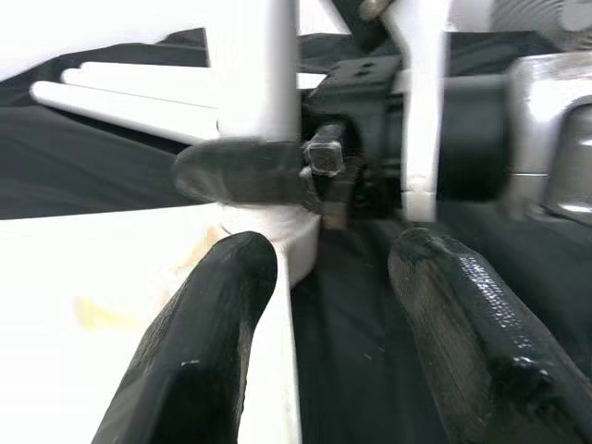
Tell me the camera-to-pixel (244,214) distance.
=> 0.181 metres.
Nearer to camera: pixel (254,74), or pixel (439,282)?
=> Pixel (439,282).
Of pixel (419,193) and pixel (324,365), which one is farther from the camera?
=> Pixel (324,365).
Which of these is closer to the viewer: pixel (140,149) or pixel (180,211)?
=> Pixel (180,211).
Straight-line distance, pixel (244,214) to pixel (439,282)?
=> 0.121 metres.
